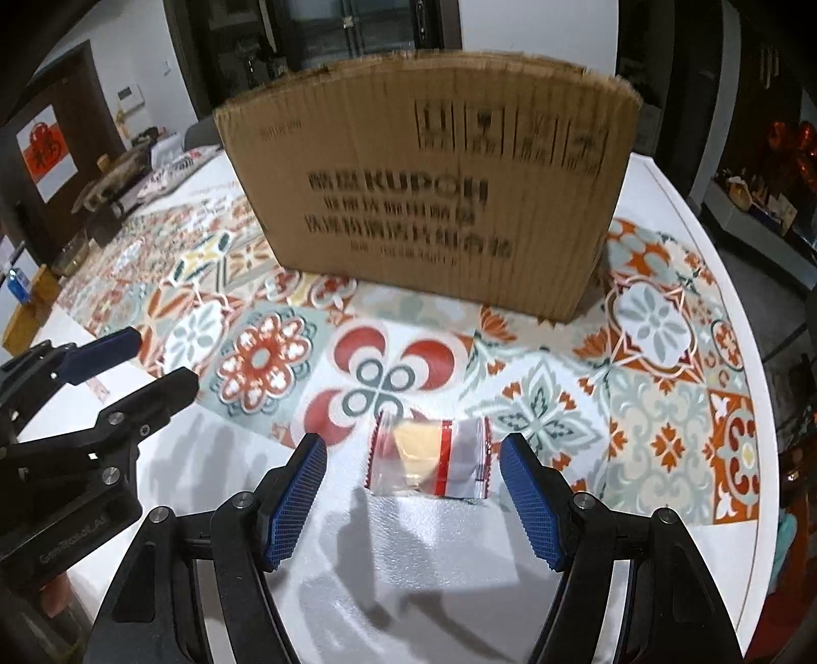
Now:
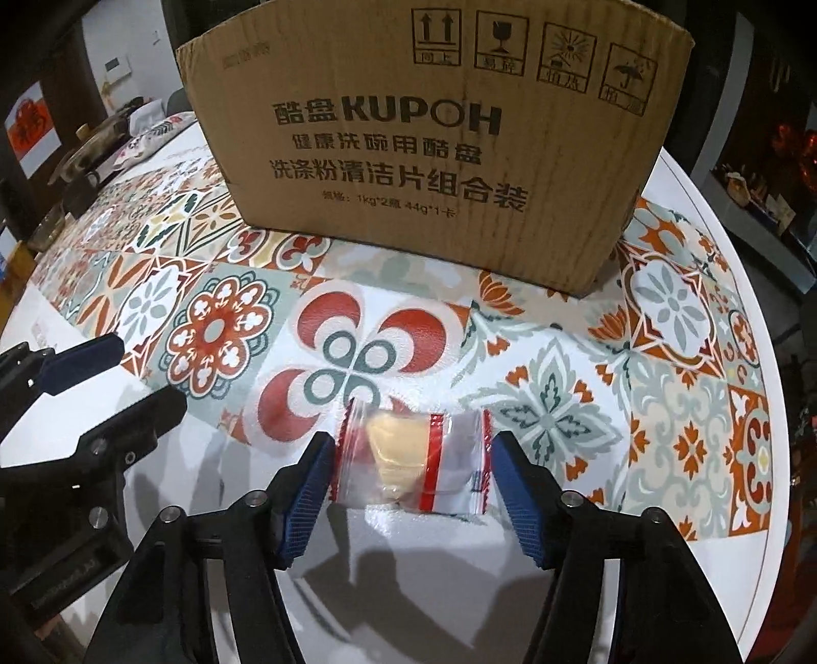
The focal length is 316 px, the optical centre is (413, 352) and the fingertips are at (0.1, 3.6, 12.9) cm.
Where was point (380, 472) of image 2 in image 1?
[404, 466]
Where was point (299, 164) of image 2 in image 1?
[330, 221]
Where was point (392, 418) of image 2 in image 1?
[413, 424]
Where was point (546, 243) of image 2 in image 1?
[532, 281]
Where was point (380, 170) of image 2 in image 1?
[397, 228]
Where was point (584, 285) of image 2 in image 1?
[568, 312]
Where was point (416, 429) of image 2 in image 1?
[431, 432]
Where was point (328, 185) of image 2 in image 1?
[354, 238]
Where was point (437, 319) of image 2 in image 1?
[447, 347]
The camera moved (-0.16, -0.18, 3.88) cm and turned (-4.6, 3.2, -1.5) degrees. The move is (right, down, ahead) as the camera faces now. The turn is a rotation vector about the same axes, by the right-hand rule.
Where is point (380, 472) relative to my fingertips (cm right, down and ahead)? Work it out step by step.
In image 1: (404, 466)
Lens distortion: small
With the camera's turn undone = (404, 466) rotated by (4.6, -3.2, 1.5) degrees = (384, 438)
Parallax in y = 438 - 472 = -34 px
Pixels from centre = 438 - 352 = 86 px
Depth = (focal length × move down - pixels from centre × move ahead) / parallax = (316 × (-0.18) - 86 × 3.88) / (-34) = (-56.88 - 333.68) / (-34) = -390.56 / (-34) = 11.5 cm
Right of the camera ≈ -1.3 cm
Down from the camera ≈ 4.7 cm
Offset = (right, down, depth) - fingertips = (-1.3, 4.7, 11.5) - (0.1, 3.6, 12.9) = (-1.4, 1.1, -1.4) cm
Between the fingers? yes
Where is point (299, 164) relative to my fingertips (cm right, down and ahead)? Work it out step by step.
In image 1: (330, 221)
Lens distortion: too large to triangulate
Estimated depth ≈ 13.5 cm
Right of the camera ≈ -5.9 cm
Down from the camera ≈ -9.7 cm
Offset = (right, down, depth) - fingertips = (-5.9, -9.7, 13.5) - (0.1, 3.6, 12.9) = (-6.0, -13.3, 0.6) cm
Between the fingers? no
